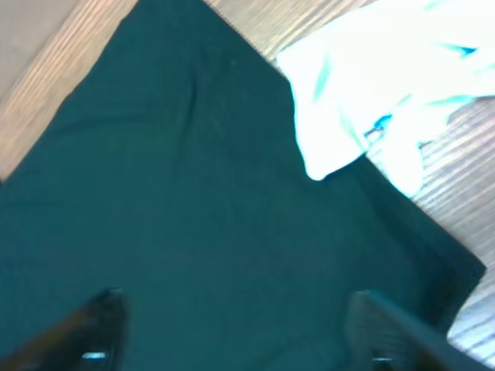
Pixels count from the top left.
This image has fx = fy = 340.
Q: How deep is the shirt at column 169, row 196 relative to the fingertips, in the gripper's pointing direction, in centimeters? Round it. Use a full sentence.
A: Counting only the direction the gripper points, the shirt at column 169, row 196 is ahead of the jaw tips by 27cm.
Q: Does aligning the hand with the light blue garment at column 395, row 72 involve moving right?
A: Yes.
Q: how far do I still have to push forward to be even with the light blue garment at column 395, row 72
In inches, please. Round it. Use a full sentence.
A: Looking down the gripper's axis, the fingertips are behind the light blue garment at column 395, row 72 by 8in.
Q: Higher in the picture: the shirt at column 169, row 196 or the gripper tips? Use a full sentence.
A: In the picture, the shirt at column 169, row 196 appears higher than the gripper tips.
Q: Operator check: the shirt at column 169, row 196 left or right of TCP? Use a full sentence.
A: With respect to the fingers, the shirt at column 169, row 196 is located on the left.
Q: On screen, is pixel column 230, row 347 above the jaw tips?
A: No.
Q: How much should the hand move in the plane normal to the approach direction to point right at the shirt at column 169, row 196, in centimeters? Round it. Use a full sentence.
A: To line the gripper up with the shirt at column 169, row 196 in its own frame, it should move 8cm to the left and 10cm down.
